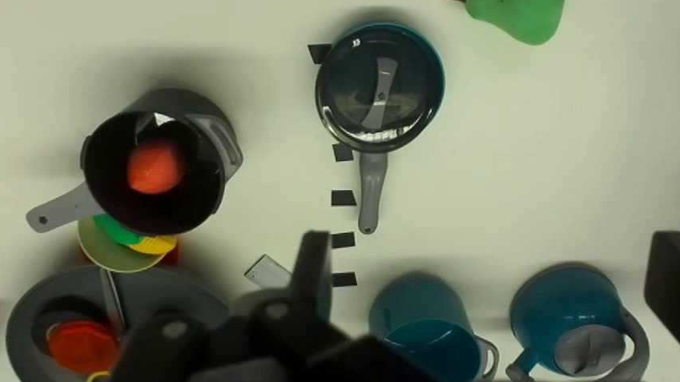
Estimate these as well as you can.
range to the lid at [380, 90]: 52.0 cm.
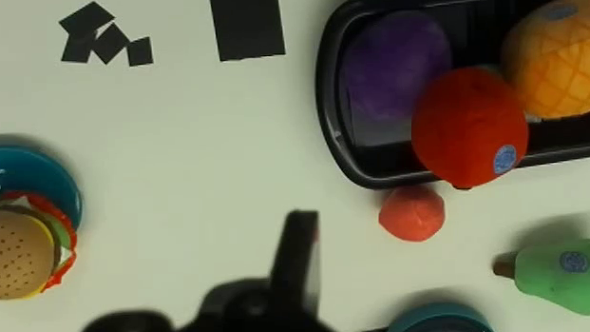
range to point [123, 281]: 61.0 cm.
